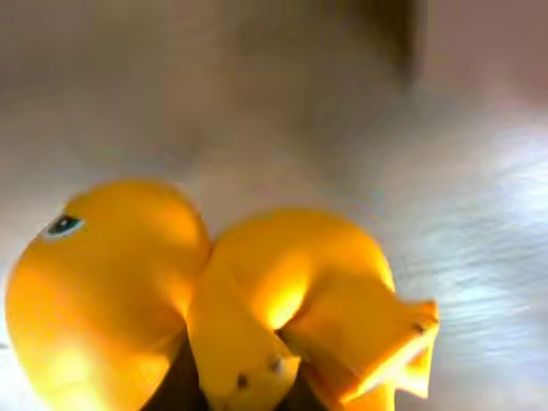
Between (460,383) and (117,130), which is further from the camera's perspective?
(460,383)

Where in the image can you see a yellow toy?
(216, 308)

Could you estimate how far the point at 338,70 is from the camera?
162mm

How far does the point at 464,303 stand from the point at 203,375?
0.193 meters

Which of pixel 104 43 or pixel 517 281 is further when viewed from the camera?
pixel 517 281

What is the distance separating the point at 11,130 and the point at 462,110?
205 mm

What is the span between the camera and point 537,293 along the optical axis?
0.711ft

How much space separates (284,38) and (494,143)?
0.356ft

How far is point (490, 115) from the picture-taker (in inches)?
6.90

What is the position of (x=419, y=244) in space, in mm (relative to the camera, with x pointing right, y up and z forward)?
(74, -20, 199)

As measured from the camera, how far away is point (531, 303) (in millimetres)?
219

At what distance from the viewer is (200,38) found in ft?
0.499

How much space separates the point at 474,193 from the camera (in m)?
0.190

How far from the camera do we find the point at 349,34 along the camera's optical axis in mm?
157

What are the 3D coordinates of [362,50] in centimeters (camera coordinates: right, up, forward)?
(3.7, 6.5, 16.0)

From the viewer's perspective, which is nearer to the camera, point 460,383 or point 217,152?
point 217,152

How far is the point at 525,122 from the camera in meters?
0.178
